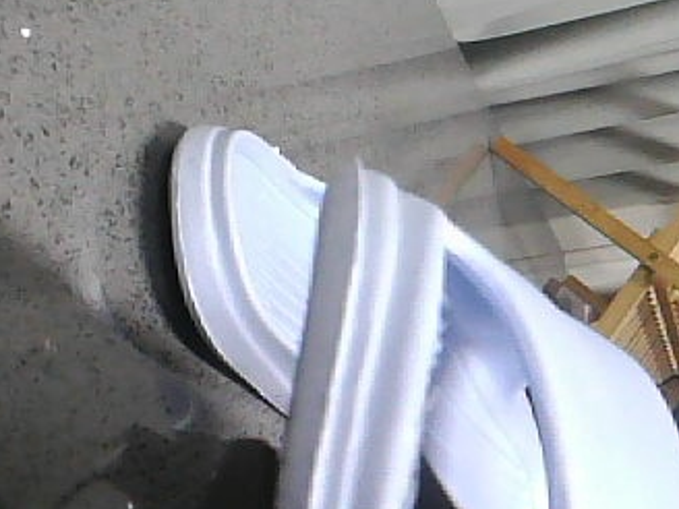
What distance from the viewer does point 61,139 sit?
0.953ft

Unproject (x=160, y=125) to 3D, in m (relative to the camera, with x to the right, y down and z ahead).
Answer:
(-0.062, -0.045, 0.351)

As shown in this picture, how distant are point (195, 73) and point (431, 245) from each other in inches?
11.78

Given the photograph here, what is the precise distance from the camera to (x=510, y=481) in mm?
133

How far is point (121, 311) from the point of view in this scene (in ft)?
1.01

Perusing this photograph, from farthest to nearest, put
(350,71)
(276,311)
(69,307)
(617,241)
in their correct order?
1. (617,241)
2. (350,71)
3. (276,311)
4. (69,307)

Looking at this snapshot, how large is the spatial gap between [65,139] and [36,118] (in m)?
0.01

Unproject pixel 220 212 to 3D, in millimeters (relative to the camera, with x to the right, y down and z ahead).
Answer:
(-38, -13, 321)

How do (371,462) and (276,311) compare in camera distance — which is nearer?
(371,462)

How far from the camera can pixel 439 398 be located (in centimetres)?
14.4

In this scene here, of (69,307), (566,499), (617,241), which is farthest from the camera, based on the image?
(617,241)

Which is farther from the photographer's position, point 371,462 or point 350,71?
point 350,71

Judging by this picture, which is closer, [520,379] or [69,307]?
[520,379]

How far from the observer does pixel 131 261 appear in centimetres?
31.8

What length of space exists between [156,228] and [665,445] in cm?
21.5

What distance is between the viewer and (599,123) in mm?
1209

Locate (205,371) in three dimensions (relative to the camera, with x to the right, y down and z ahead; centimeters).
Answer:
(-4.7, 4.1, 35.6)

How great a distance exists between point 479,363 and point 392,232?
5.1 cm

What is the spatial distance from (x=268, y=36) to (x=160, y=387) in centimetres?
20.1

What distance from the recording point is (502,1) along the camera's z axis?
2.994ft

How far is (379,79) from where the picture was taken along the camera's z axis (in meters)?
0.64

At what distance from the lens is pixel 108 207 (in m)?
0.31
